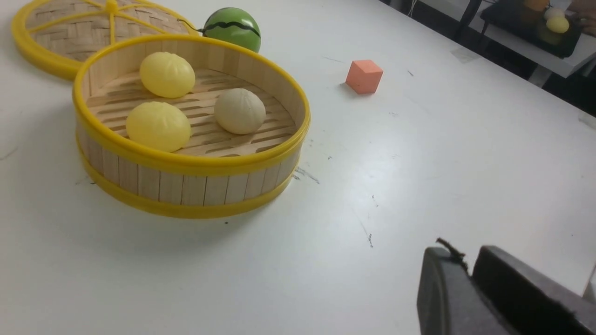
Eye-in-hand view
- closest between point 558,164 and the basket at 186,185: the basket at 186,185
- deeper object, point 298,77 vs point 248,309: point 298,77
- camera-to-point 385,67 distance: 705 mm
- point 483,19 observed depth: 1108 mm
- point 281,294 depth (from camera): 333 mm
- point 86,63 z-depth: 391 mm
